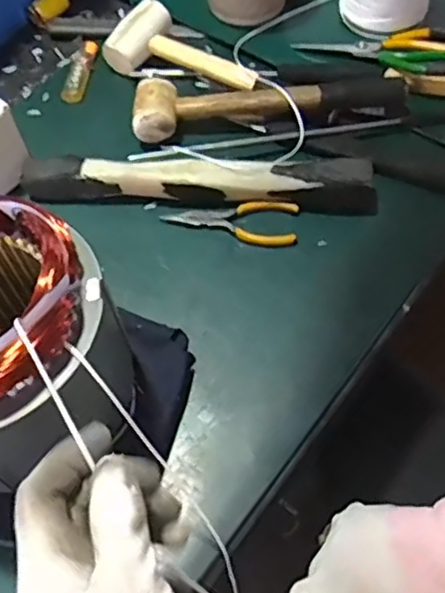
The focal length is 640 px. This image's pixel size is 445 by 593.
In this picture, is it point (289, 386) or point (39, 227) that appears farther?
point (289, 386)

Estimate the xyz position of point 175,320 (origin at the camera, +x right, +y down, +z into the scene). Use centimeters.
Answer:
(-3.9, 2.0, 52.6)

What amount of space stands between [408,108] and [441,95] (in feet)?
0.12

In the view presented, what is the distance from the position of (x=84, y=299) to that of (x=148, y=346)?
0.420ft

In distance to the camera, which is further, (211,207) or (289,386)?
(211,207)

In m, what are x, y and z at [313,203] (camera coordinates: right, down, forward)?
(0.081, -0.083, 0.574)

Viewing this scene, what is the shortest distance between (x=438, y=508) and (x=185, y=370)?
0.20 metres

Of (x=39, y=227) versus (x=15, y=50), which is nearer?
(x=39, y=227)

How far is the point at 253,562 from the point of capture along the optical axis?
1.06 metres

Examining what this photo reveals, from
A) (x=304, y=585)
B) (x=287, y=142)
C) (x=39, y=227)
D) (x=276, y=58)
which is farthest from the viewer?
(x=276, y=58)

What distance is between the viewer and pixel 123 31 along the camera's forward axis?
0.68 meters

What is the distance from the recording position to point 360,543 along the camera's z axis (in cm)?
39.8

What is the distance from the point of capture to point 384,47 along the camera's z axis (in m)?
0.67

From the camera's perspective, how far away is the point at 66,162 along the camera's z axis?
0.59 meters

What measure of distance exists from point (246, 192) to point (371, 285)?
13.6cm

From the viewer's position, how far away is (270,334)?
1.716ft

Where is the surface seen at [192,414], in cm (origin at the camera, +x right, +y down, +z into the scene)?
(-2.3, 9.0, 49.0)

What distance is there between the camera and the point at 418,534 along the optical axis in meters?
0.41

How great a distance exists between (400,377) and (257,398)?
12.93 inches

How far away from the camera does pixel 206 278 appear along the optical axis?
54.8 centimetres

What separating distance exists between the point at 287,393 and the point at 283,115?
277 millimetres

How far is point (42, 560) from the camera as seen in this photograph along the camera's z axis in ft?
0.93

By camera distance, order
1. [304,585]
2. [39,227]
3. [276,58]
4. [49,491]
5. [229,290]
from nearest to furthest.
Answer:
[49,491] < [39,227] < [304,585] < [229,290] < [276,58]
